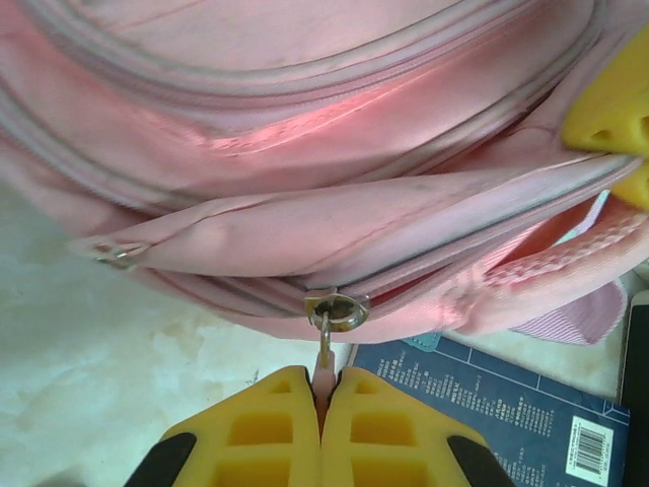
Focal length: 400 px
Which of the two, the point at [600, 408] or the metal slider at [338, 310], is further from the camera?

Looks like the point at [600, 408].

Figure out whether the table at [122, 365] or the dark blue book at [487, 406] is nearer the camera.

The table is closest.

What's the 3D distance the dark blue book at [487, 406] to the metal slider at [338, 310]? Report lengths in centimeters. No need to be exact.

Best guess: 18 centimeters.

Where along the depth axis is the point at [628, 274], counting from the camera? Report lengths in centimeters. No need to be exact.

Roughly 29 centimeters.

How far is the point at [424, 284] from where the picture was taken? Report lengths in centimeters. No need to be exact.

Maybe 11 centimeters.

How far into the scene is the point at [155, 340], counting from the camera? Report lengths in centimeters. No need to be exact.

About 21 centimeters.

How much distance separates the camera from the point at [481, 208]? Report lengths in centimeters. No need to be exact.

10 centimeters, roughly.

Estimate the distance between the camera and the point at [127, 357]. Report lengths in centimeters. No need to be exact.

Roughly 20 centimeters.

